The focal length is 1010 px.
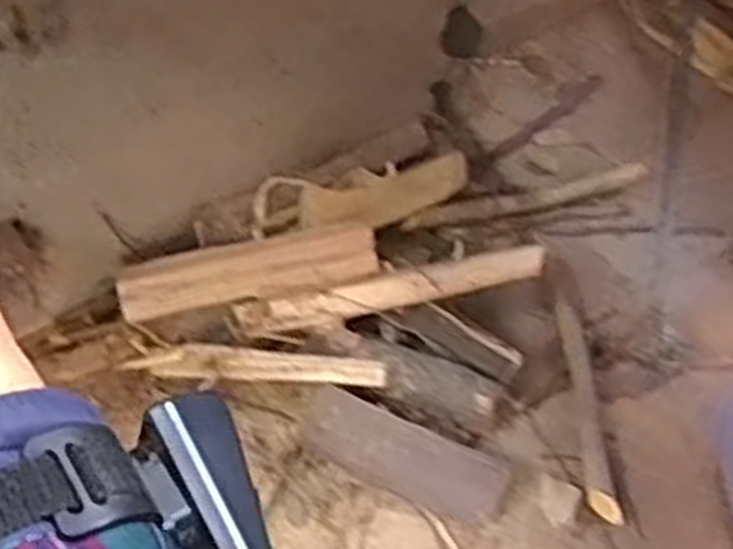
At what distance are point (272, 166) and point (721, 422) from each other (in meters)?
0.420

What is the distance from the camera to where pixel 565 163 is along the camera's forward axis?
920 millimetres

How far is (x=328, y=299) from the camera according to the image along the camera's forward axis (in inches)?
30.59

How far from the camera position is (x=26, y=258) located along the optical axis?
2.298 ft

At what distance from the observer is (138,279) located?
2.506 feet

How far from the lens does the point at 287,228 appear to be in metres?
0.817

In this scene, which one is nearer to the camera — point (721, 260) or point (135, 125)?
point (135, 125)

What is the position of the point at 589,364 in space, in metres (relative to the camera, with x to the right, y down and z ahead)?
(0.184, 0.075, 0.853)

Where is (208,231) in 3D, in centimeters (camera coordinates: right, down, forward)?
(-12.5, -3.4, 79.1)

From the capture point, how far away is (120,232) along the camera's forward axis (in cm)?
77.1

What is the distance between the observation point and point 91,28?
0.575 meters

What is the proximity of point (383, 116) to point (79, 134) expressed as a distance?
0.271m

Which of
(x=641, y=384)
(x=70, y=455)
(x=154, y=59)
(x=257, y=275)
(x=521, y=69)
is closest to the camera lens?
(x=70, y=455)

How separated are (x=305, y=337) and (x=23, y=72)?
0.304 metres

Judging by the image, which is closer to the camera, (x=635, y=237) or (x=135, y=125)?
(x=135, y=125)

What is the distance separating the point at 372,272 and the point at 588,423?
0.718 feet

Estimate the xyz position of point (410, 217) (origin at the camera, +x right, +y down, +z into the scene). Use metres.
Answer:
(0.036, -0.048, 0.862)

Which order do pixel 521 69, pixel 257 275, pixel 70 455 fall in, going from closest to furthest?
pixel 70 455, pixel 257 275, pixel 521 69

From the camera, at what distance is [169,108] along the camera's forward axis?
27.12 inches

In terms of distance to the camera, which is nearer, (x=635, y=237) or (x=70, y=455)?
(x=70, y=455)

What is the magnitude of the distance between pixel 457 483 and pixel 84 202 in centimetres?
34.8

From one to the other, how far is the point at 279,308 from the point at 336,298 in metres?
0.044

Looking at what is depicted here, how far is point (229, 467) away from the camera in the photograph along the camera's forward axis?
0.333m
